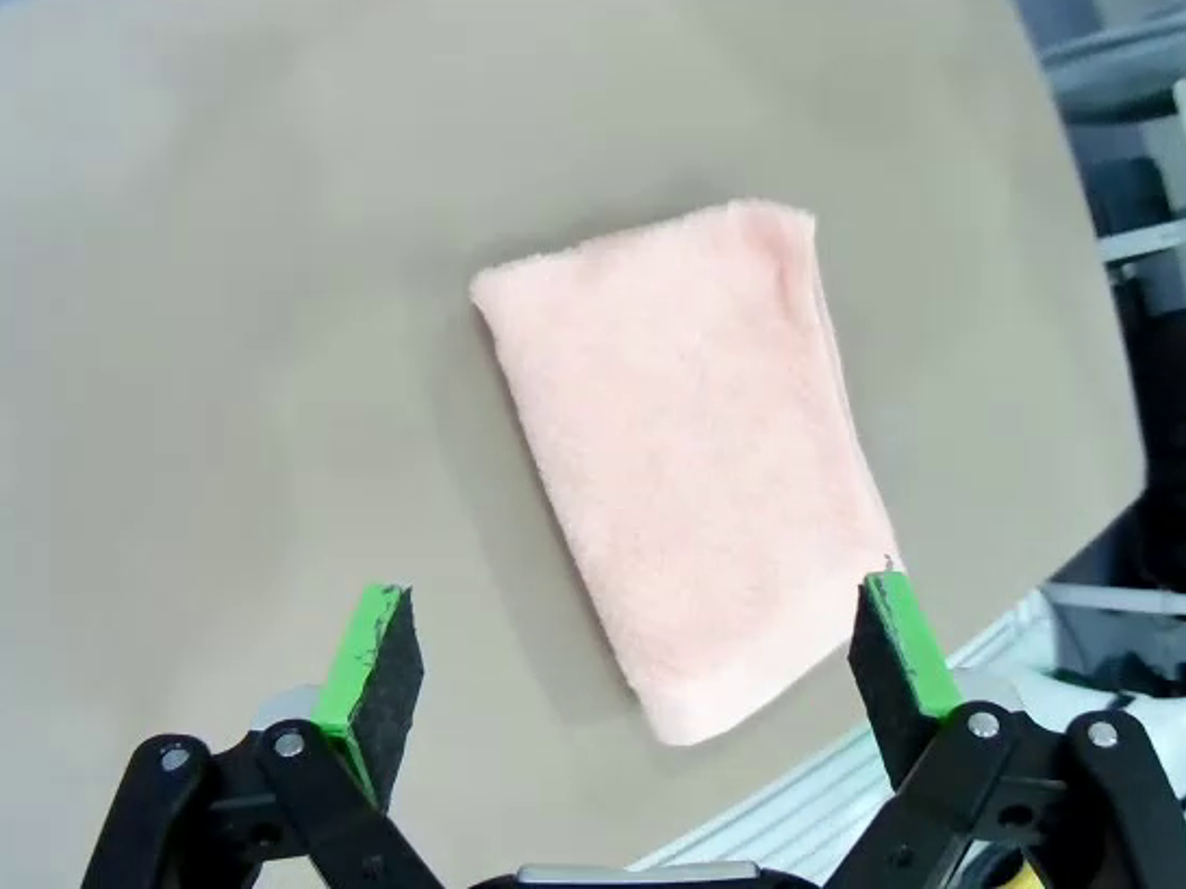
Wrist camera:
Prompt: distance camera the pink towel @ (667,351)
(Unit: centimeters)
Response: 40.0 cm

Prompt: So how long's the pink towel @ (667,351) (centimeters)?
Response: 25.8 cm

